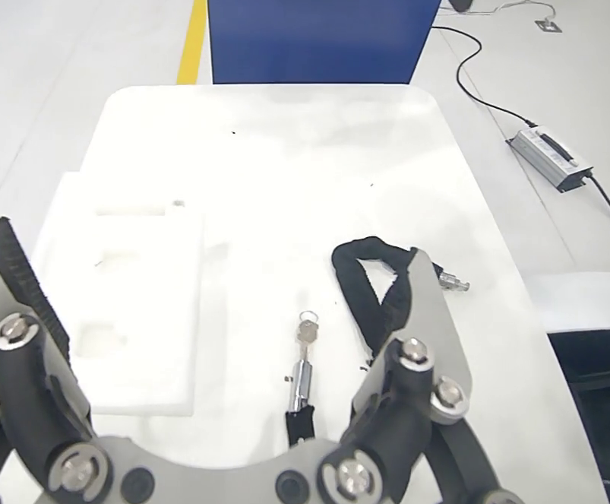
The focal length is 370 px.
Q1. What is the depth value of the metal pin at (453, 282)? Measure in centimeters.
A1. 48.0 centimeters

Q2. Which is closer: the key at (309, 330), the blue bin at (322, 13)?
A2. the key

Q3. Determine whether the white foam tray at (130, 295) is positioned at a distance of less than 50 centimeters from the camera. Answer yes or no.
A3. yes

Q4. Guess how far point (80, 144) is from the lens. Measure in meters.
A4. 1.307 meters

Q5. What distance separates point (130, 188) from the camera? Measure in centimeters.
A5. 45.5 centimeters

